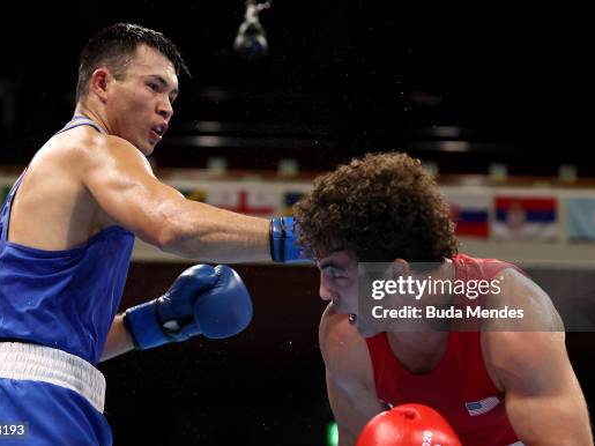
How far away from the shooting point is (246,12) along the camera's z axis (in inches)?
183

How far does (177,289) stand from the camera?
95.8 inches

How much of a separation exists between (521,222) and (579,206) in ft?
1.53

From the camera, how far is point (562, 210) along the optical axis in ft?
19.6

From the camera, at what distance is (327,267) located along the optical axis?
6.00 ft

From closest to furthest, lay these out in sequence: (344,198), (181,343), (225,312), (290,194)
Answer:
1. (344,198)
2. (225,312)
3. (181,343)
4. (290,194)

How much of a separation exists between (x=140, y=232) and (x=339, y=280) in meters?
0.45

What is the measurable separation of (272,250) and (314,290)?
127 inches

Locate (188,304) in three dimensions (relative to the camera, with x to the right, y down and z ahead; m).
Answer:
(-0.32, 0.24, 2.41)

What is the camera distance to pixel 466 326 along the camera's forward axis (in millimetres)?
1859

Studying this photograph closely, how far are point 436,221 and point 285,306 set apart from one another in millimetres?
2716

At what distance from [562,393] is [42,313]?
116cm

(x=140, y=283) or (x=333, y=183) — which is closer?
(x=333, y=183)

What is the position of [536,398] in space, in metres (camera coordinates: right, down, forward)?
(0.51, 0.37, 1.76)

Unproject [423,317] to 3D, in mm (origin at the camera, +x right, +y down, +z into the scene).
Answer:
(287, 215, 1880)

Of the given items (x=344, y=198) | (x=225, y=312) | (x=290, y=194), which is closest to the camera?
(x=344, y=198)

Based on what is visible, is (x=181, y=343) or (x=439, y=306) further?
(x=181, y=343)

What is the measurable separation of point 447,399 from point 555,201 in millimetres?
4363

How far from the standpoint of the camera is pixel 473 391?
189 centimetres

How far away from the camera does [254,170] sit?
6.13 m

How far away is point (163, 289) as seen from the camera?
424cm

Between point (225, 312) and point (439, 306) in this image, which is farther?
point (225, 312)

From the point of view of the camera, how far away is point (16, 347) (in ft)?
6.10
